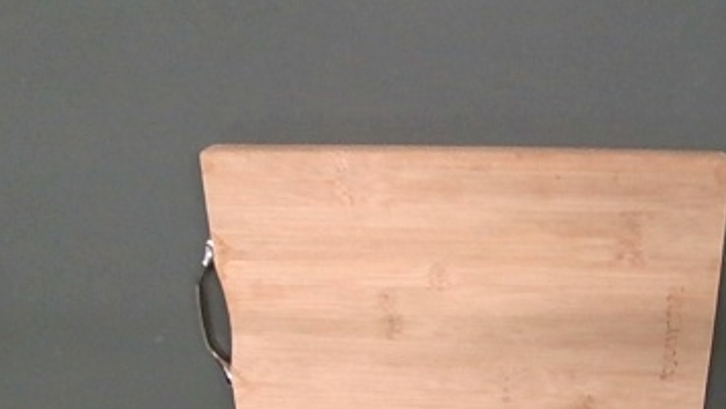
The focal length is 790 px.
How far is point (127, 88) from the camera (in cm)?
49.8
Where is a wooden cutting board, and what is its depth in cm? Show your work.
Pixel: (450, 310)
Endpoints: (229, 307), (713, 318)
Size in the image = √((713 - 229)² + (318 - 307)²) = 484 px
Actual size ≈ 32.4 cm
Distance from the camera = focal length · actual size / size in the image = 790 · 32.4 / 484 = 52.9 cm
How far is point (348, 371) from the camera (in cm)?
54.9
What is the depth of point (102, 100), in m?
0.502
